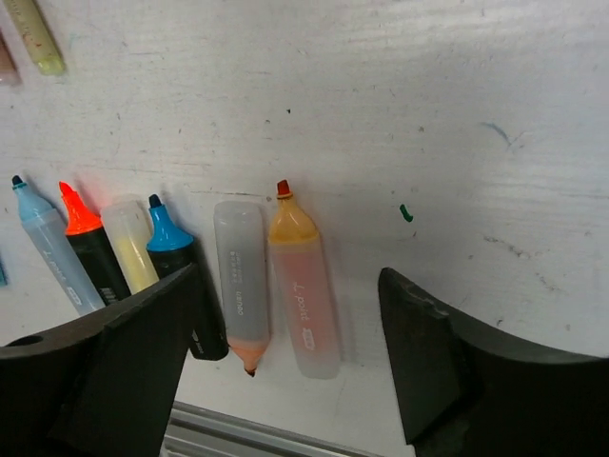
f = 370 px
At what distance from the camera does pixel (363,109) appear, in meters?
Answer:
roughly 0.145 m
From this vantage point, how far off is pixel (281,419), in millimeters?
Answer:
roughly 233 mm
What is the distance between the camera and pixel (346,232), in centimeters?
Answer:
roughly 16.7 cm
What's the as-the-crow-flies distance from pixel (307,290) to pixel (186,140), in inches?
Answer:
roughly 3.6 in
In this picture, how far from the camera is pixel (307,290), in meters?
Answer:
roughly 0.174 m
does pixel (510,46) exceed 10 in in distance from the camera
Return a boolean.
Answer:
false
